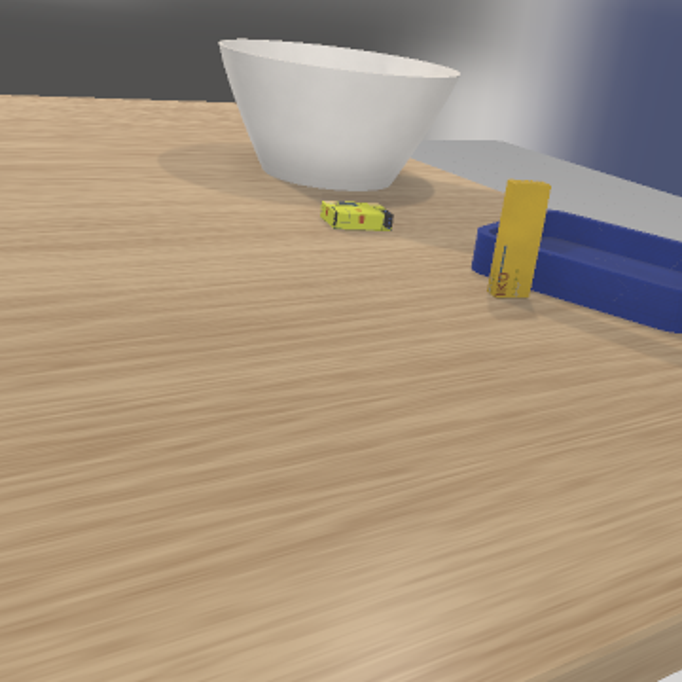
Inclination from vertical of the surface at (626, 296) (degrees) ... 0°
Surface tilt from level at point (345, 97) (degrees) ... 69°
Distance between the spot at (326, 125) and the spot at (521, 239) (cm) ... 28.8 centimetres
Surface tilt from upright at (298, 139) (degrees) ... 26°
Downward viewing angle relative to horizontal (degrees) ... 21°
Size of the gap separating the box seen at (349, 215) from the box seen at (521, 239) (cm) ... 15.3 centimetres
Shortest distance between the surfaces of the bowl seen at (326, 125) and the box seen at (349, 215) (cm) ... 8.6 centimetres
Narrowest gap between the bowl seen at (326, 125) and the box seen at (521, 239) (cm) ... 24.4 centimetres
